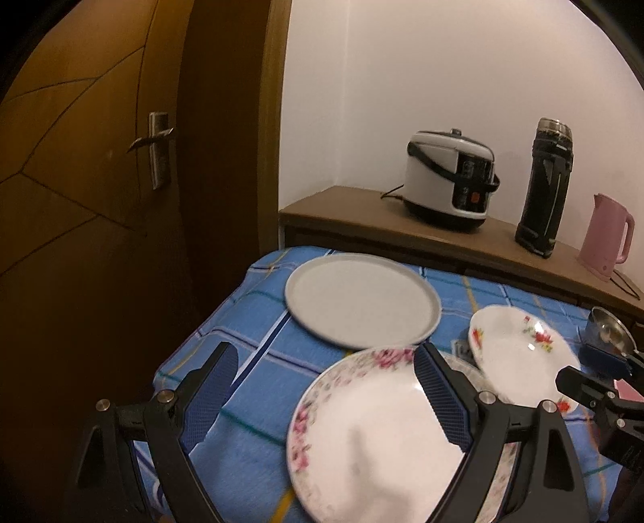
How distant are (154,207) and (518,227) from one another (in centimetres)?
82.8

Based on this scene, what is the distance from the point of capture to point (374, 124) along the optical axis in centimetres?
67.9

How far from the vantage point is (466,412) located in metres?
0.06

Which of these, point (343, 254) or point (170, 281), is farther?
point (170, 281)

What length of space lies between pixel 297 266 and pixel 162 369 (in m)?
0.24

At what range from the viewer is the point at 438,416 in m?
0.08

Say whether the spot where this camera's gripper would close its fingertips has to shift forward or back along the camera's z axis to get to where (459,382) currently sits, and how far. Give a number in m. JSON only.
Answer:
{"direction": "back", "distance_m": 0.056}

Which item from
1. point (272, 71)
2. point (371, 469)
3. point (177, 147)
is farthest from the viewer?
point (177, 147)

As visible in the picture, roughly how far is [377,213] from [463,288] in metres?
0.26

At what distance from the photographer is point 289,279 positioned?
32.4 centimetres

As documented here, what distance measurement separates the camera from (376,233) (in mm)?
443

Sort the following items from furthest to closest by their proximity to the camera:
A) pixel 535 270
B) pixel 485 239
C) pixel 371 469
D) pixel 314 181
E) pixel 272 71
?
pixel 314 181, pixel 485 239, pixel 535 270, pixel 272 71, pixel 371 469

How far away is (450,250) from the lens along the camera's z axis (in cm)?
40.8

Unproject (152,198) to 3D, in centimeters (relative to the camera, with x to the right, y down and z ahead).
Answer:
(-33.7, -15.4, 38.4)

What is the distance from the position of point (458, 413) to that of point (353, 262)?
338 millimetres

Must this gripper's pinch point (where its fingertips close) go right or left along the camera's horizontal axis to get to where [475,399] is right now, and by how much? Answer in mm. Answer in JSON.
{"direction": "right", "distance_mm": 52}

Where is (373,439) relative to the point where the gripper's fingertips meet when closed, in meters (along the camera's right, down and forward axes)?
(0.037, 0.085, 0.021)

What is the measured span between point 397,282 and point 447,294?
80 mm

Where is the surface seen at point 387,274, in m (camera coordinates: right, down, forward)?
(0.099, -0.004, 0.373)

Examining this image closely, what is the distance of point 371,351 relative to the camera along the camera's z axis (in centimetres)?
19.9

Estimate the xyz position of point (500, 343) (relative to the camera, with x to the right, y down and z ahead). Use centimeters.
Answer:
(21.6, 8.2, 23.8)

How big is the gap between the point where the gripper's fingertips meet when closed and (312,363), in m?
0.10

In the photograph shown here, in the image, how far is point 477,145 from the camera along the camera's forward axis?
0.37 m

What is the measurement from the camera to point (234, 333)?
24.3 cm

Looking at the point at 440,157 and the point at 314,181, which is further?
the point at 314,181

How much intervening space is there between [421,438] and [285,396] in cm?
11.6

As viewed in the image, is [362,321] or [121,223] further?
[121,223]
